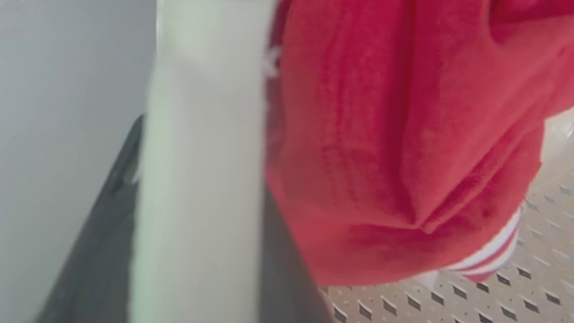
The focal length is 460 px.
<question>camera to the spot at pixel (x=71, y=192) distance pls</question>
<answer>Roughly 35.0 cm</answer>
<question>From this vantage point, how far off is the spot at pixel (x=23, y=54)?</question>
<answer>Roughly 28.3 cm</answer>
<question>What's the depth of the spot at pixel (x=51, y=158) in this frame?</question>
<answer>Roughly 32.8 cm</answer>
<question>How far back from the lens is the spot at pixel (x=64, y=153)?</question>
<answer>Roughly 32.9 cm</answer>
